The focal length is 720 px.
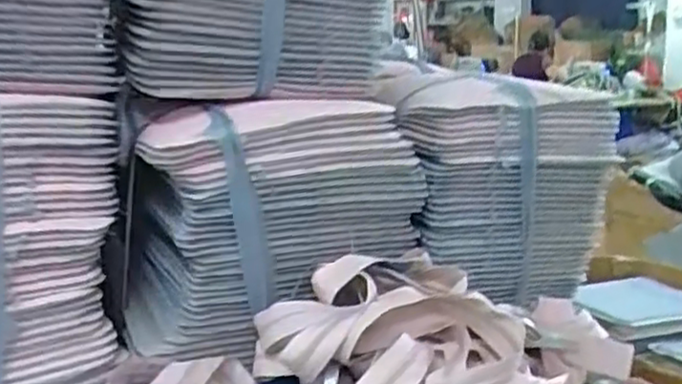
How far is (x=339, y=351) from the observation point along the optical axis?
69.7 cm

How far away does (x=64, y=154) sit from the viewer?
27.87 inches

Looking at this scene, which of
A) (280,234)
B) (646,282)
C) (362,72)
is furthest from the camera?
(646,282)

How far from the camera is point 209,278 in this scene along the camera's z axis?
2.514ft

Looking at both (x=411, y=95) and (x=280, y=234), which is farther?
(x=411, y=95)

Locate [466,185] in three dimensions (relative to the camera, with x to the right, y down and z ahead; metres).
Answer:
(0.157, -0.008, 0.905)

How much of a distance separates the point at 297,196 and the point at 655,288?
102.5 centimetres

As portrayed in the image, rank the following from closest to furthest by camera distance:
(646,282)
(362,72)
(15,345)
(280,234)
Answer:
(15,345) < (280,234) < (362,72) < (646,282)

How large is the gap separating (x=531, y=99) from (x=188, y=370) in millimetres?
541

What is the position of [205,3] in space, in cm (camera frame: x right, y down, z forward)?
(-14.1, -19.7, 75.3)

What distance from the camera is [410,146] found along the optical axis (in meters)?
0.864

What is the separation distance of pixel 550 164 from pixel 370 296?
34.2 cm

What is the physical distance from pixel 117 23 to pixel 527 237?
1.881ft

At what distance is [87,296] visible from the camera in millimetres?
736

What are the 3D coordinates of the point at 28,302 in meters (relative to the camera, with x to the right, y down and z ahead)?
(-0.303, 0.107, 0.701)

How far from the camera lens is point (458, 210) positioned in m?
0.907

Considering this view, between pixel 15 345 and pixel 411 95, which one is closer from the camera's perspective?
pixel 15 345

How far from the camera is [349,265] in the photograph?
0.779m

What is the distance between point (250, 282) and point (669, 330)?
2.801ft

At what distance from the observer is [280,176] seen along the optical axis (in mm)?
773

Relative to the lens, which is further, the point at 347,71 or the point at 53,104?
the point at 347,71

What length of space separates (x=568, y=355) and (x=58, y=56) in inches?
24.73

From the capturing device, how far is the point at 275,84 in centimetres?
79.1
